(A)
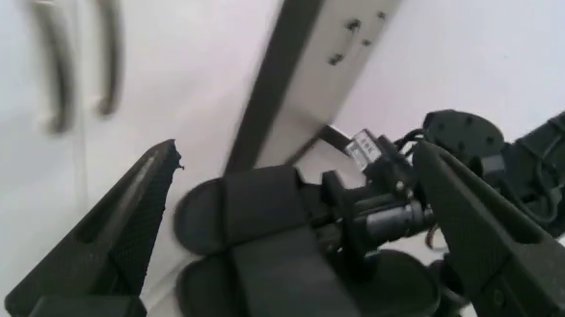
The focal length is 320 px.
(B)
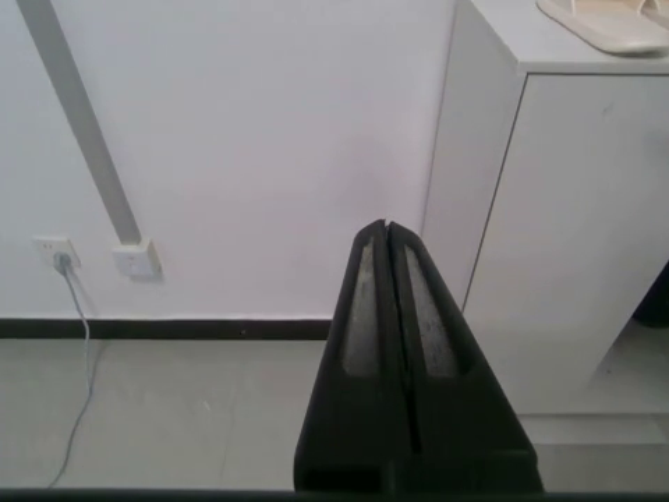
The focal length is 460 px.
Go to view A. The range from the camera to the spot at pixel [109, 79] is 0.284 metres.
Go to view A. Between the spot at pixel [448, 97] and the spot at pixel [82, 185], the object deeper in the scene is the spot at pixel [448, 97].
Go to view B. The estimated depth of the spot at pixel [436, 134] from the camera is 0.775 metres.
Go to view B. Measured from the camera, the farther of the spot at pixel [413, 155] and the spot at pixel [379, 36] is the spot at pixel [413, 155].
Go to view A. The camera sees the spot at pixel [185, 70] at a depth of 0.388 metres.
